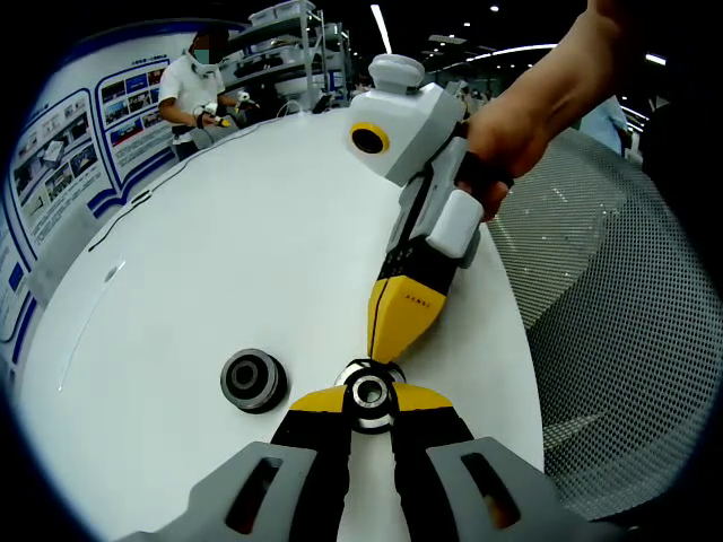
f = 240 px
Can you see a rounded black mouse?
No.
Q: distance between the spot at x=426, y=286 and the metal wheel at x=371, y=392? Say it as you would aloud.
Seven centimetres.
